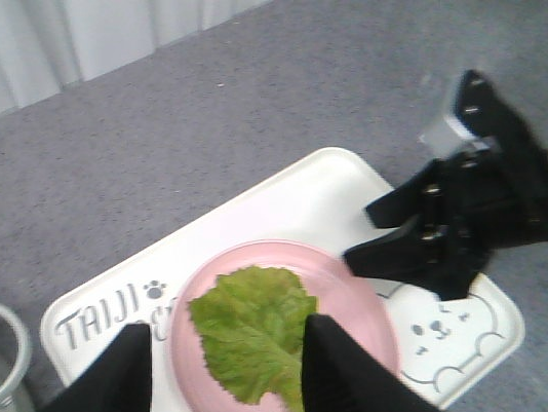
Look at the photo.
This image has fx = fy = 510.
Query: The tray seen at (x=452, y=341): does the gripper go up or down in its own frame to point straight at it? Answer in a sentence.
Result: Go down.
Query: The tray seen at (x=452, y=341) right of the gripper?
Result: Yes
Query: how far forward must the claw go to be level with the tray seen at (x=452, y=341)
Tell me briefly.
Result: Something like 28.6 cm.
